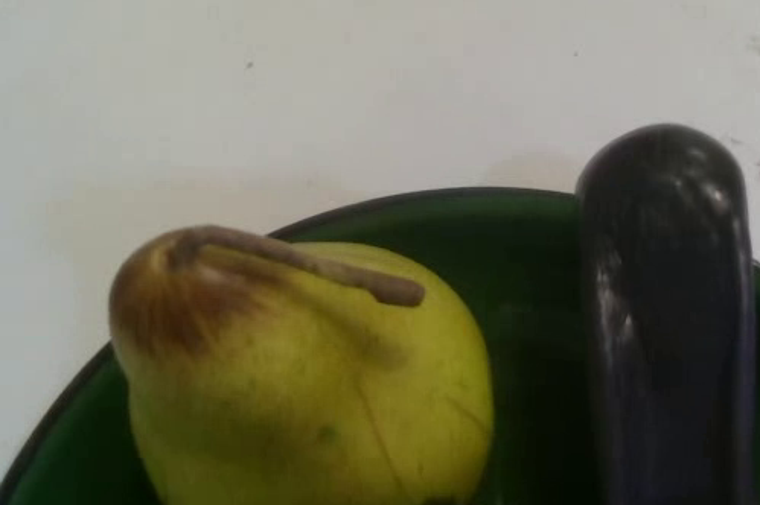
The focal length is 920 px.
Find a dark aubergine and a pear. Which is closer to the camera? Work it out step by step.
Dark aubergine: at (667, 295), depth ≈ 19.4 cm
Pear: at (309, 379), depth ≈ 16.7 cm
Compare the depths: 16.7 < 19.4
Closer: pear
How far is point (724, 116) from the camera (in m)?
0.292
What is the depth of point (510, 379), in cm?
24.6
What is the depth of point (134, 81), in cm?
30.2
